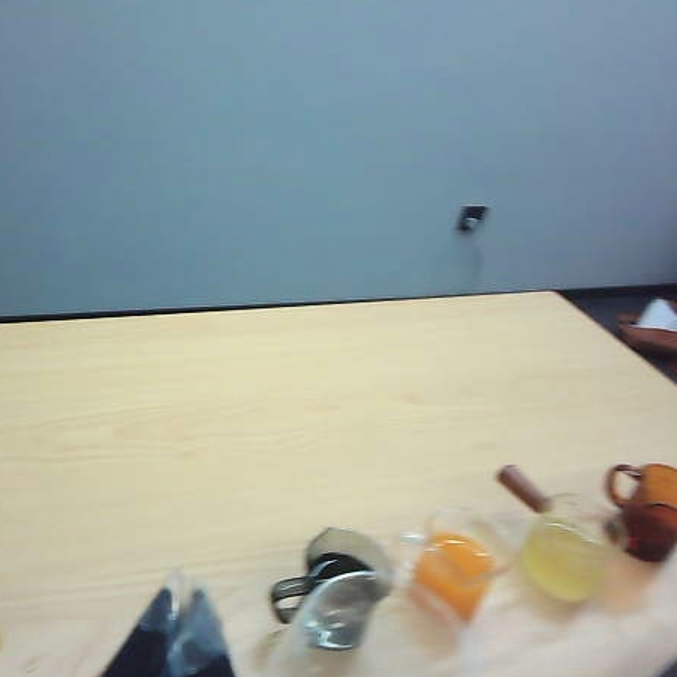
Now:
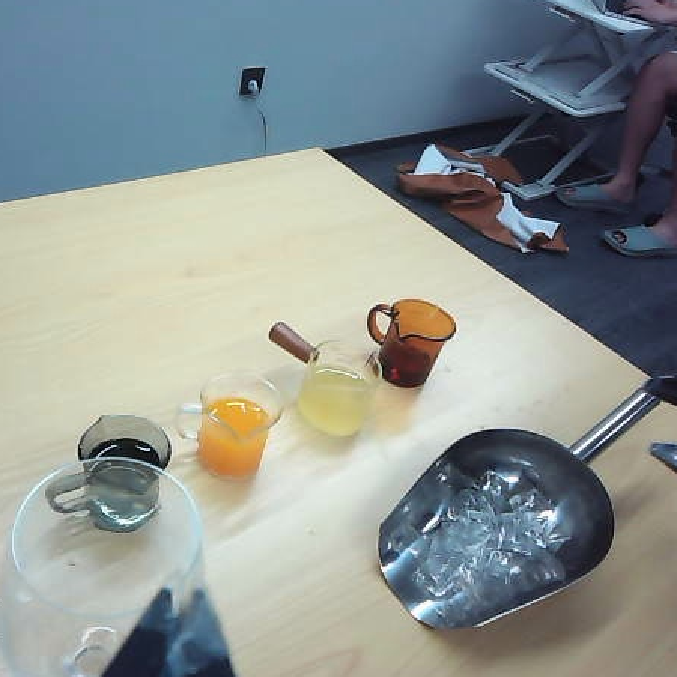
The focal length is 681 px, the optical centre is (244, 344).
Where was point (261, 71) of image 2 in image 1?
[482, 209]
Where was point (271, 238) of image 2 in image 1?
[497, 376]
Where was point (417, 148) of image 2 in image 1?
[643, 299]
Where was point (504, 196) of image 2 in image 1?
out of view
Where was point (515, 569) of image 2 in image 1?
out of view
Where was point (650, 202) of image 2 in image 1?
out of view
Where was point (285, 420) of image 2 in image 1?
[508, 571]
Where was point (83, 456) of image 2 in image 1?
[310, 564]
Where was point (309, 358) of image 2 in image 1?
[540, 509]
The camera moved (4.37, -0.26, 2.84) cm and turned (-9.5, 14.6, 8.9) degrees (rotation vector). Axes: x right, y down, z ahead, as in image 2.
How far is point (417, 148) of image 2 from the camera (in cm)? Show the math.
In image 1: (643, 299)
Lens distortion: small
Corrected for the turn = (643, 299) rotated by (9.5, -14.6, -8.9) degrees = (426, 149)
Parallax in x = 426 - 417 = 9 px, too small to triangulate
Depth by eye ≈ 310.5 cm
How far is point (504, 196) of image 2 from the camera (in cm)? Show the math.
In image 1: out of view, so can't triangulate
Depth by eye ≈ 265.5 cm
